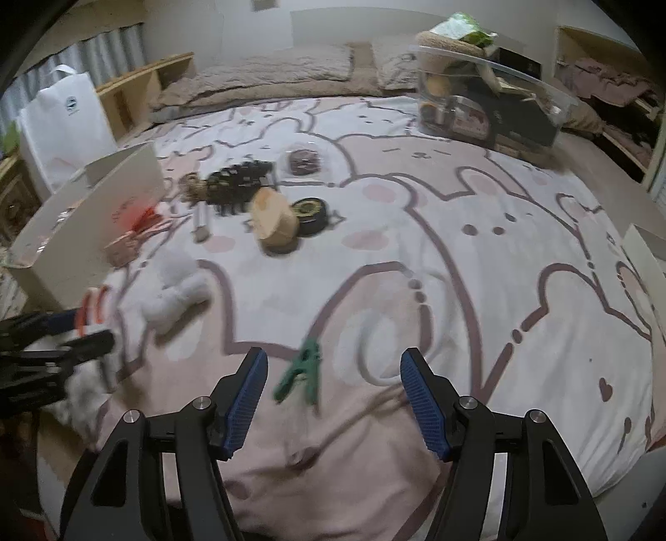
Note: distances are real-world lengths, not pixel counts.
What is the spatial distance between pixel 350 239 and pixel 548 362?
234mm

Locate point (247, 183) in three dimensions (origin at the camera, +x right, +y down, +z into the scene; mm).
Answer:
(-115, -136, 305)

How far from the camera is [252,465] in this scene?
13.6 cm

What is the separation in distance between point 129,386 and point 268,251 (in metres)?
0.20

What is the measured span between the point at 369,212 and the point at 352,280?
0.11 meters

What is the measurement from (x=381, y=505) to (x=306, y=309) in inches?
6.53

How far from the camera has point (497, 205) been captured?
300 millimetres

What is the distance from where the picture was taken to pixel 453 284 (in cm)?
22.3

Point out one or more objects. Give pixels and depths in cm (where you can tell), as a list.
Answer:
- box (104,208)
- filled clear bin (491,104)
- green clothespin (302,373): 17.5 cm
- orange handles (81,316)

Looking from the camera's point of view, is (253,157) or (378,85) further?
(378,85)

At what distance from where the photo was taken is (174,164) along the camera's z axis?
468 mm

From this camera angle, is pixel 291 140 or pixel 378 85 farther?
pixel 378 85

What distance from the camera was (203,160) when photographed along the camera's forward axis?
46.2 cm

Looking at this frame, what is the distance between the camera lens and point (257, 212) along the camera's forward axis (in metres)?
0.28

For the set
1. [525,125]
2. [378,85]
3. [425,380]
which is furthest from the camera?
[378,85]

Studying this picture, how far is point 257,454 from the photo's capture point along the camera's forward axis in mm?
141

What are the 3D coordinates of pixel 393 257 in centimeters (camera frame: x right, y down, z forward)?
(5.7, -2.9, 24.8)

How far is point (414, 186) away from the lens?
33.1cm
